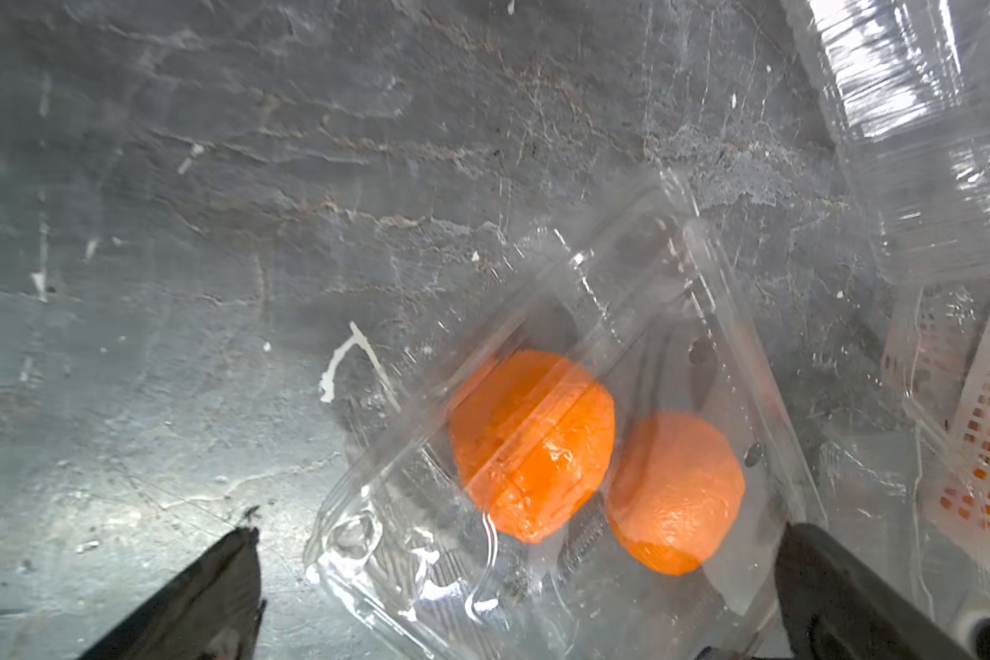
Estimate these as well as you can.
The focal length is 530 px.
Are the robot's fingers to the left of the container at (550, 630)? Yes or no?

yes

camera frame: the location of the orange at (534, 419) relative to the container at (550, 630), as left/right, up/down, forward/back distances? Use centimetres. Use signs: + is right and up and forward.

[-0.9, +10.9, -6.8]

